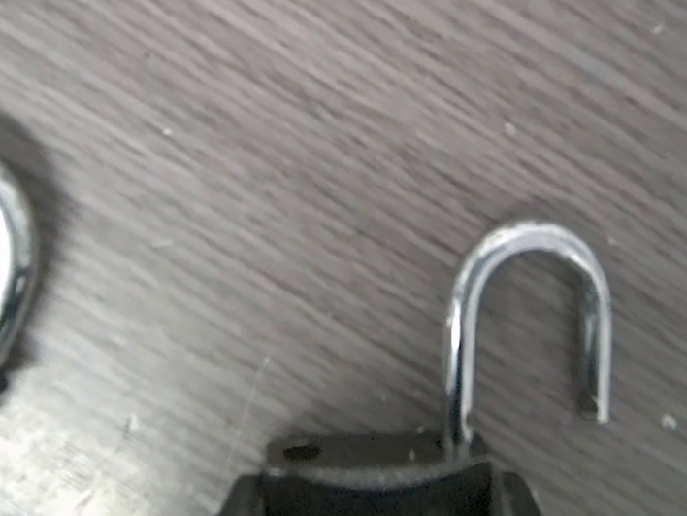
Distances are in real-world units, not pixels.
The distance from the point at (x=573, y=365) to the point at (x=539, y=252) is 0.02 m.
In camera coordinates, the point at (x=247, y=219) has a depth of 0.10 m.
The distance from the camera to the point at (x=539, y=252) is 0.10 m.
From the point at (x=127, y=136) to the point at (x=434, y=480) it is 0.06 m.
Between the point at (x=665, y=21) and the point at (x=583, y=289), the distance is 0.04 m.
